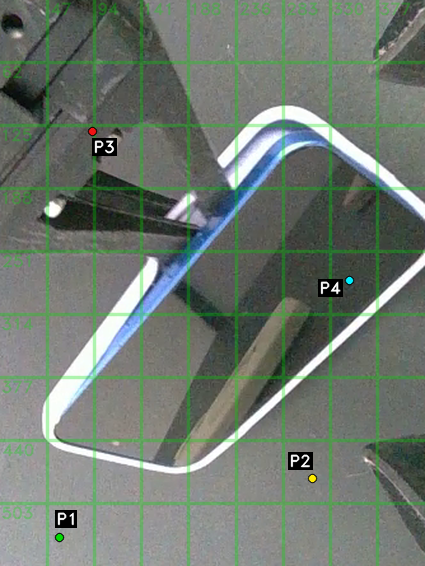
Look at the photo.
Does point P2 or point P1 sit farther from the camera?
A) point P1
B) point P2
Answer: A
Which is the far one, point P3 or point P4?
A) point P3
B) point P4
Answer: B
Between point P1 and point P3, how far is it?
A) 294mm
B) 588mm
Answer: A
